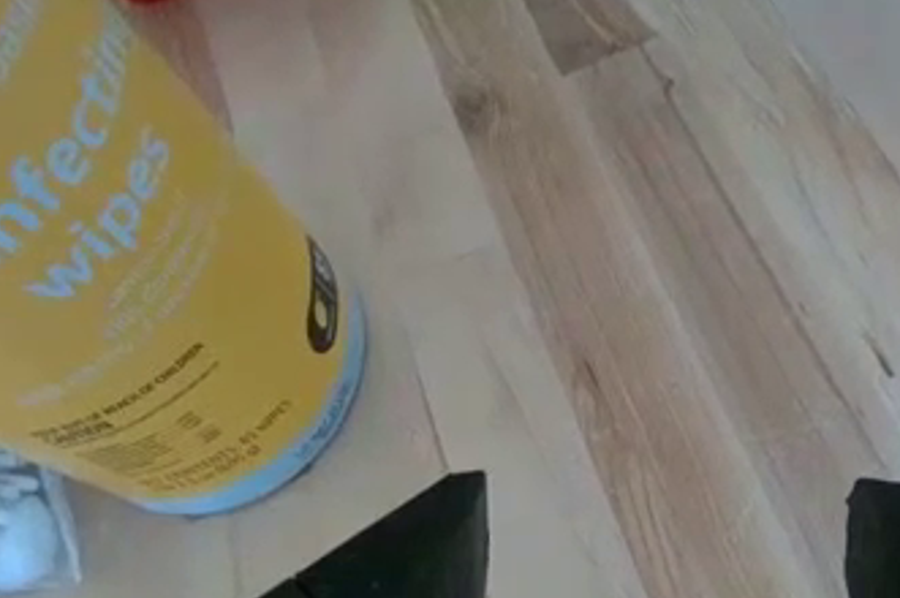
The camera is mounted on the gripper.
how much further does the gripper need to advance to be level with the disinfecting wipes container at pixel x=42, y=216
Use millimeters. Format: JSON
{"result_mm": 75}
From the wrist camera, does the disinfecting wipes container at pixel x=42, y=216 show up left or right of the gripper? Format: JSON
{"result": "left"}
